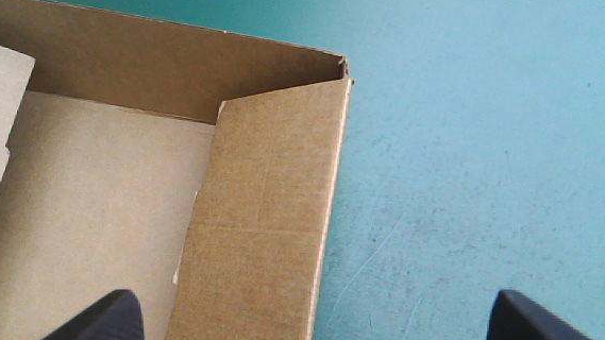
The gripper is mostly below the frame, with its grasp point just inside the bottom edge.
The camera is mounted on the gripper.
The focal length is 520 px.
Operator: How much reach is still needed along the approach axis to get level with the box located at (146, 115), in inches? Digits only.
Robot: 11.0
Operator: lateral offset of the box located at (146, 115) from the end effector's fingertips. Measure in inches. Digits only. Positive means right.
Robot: -4.8
